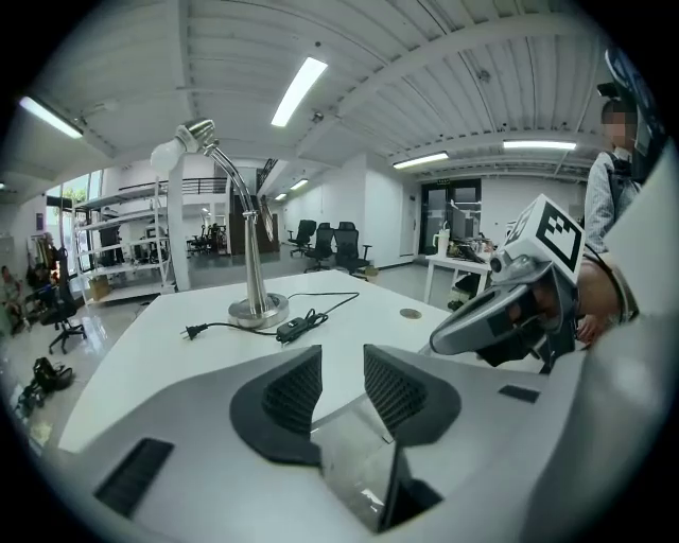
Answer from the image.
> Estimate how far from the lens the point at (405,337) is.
30.2 centimeters.
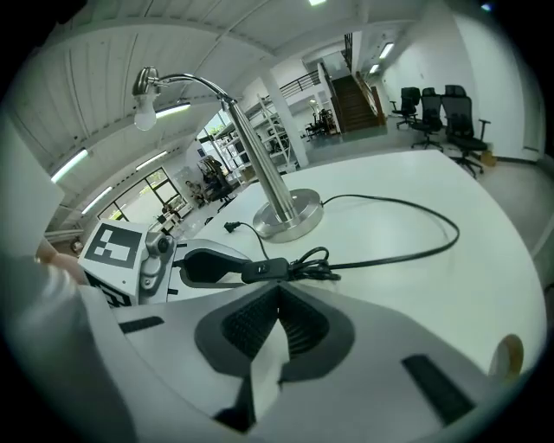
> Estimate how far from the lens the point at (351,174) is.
32.2 centimeters.
